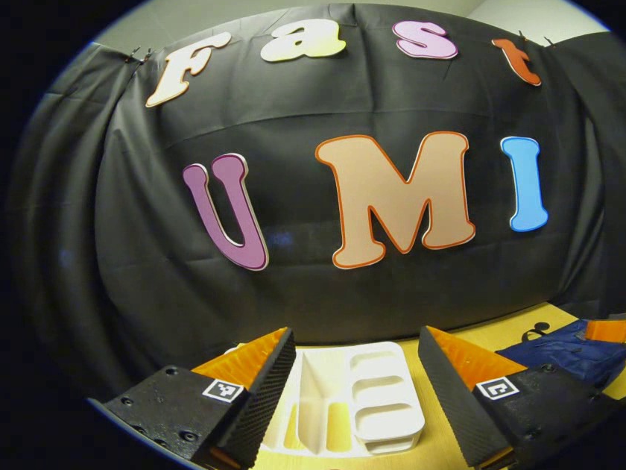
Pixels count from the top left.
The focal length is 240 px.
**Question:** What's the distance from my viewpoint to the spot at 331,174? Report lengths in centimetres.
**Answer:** 49.2

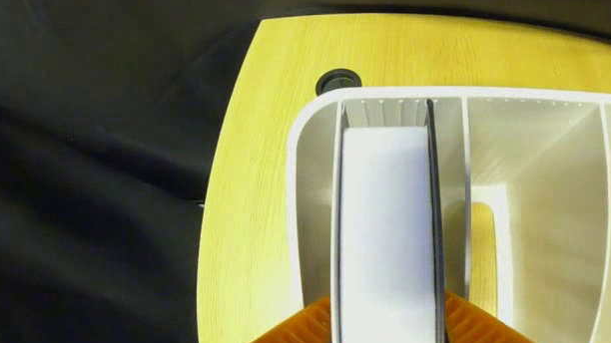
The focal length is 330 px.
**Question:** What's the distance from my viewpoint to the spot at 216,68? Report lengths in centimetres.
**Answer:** 42.6

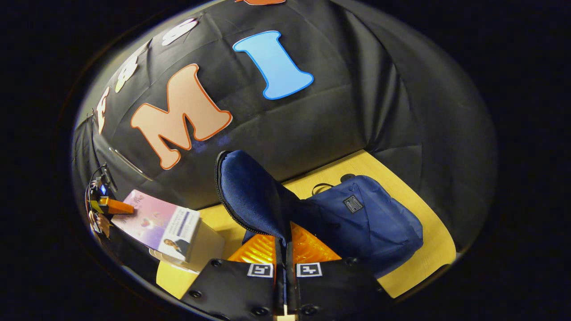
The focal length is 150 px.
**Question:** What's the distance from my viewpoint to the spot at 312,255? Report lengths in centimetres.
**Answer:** 7.9

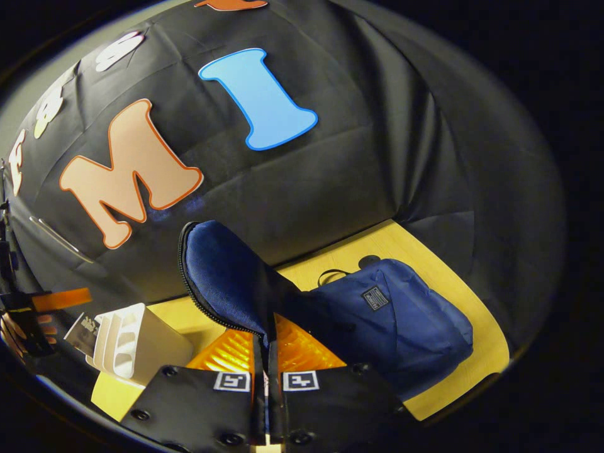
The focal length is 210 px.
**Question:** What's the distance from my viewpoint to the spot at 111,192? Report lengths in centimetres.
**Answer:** 31.2

